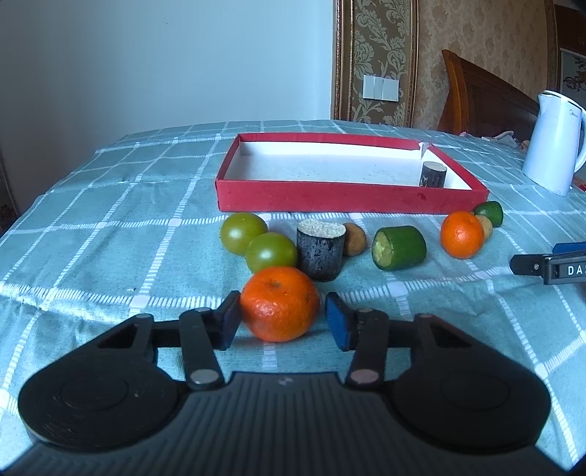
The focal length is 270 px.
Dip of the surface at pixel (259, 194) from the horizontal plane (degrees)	84 degrees
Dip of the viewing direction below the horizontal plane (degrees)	35 degrees
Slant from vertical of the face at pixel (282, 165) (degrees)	89 degrees
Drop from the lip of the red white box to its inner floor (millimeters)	32 mm
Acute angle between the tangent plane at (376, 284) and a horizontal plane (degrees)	0 degrees
